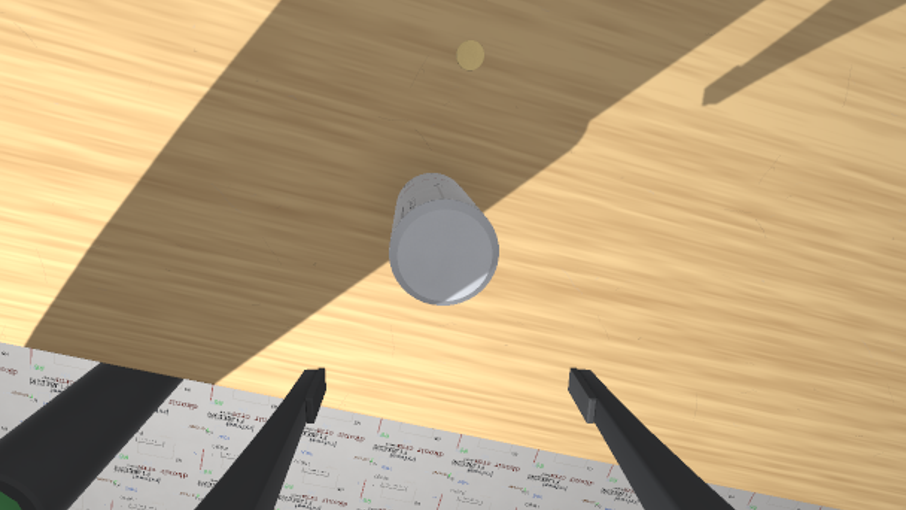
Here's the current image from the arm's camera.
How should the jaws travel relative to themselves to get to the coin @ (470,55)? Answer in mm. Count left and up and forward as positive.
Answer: (-25, 135, 194)
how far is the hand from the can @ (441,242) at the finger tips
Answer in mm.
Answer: 72
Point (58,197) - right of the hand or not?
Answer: no
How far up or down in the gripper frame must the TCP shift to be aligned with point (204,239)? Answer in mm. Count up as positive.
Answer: 6
